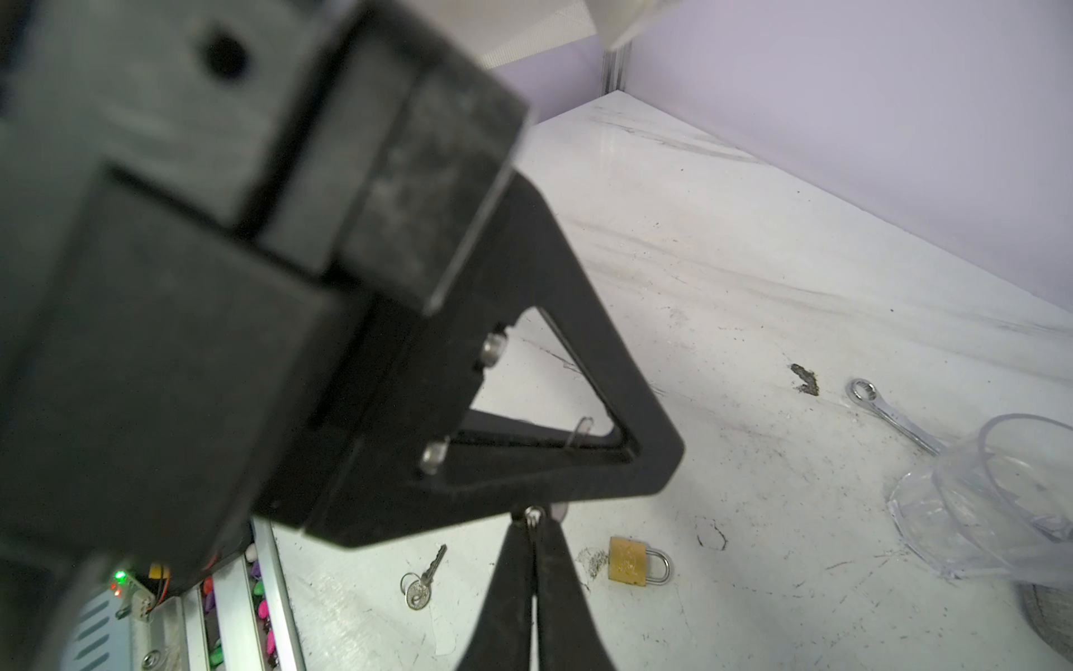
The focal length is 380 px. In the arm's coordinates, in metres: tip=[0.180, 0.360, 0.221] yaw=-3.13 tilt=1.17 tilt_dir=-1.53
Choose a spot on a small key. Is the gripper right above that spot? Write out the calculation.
Small key: pixel (419, 592)
Where the gripper would land: (525, 540)
Error right in the image ≈ -0.084 m
Error up in the image ≈ 0.013 m (measured in the arm's xy plane; from this camera angle, the point appears below the landing spot)
Image right, in the arm's axes = (cos(yaw), sin(yaw)) = (cos(-3.13), sin(-3.13)) = (-1.000, -0.012)
Image up, in the arm's axes = (-sin(yaw), cos(yaw)) = (0.012, -1.000)
Move = error right * image right + error up * image up = -0.084 * (-1.000, -0.012) + 0.013 * (0.012, -1.000) = (0.084, -0.012) m
New position = tip + move = (0.180, 0.360) + (0.084, -0.012) = (0.264, 0.348) m
Length of the move = sqrt(0.084^2 + (-0.012)^2) = 0.085 m
Lined up (within 0.02 m)? 0.085 >= 0.02, so no
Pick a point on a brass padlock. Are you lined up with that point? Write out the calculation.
Brass padlock: pixel (627, 557)
Where the gripper would land: (525, 540)
Error right in the image ≈ 0.060 m
Error up in the image ≈ 0.030 m (measured in the arm's xy plane; from this camera angle, the point appears below the landing spot)
Image right, in the arm's axes = (cos(yaw), sin(yaw)) = (cos(-3.13), sin(-3.13)) = (-1.000, -0.012)
Image up, in the arm's axes = (-sin(yaw), cos(yaw)) = (0.012, -1.000)
Move = error right * image right + error up * image up = 0.060 * (-1.000, -0.012) + 0.030 * (0.012, -1.000) = (-0.060, -0.031) m
New position = tip + move = (0.180, 0.360) + (-0.060, -0.031) = (0.120, 0.329) m
Length of the move = sqrt((-0.060)^2 + (-0.031)^2) = 0.068 m
Lined up (within 0.02 m)? 0.068 >= 0.02, so no
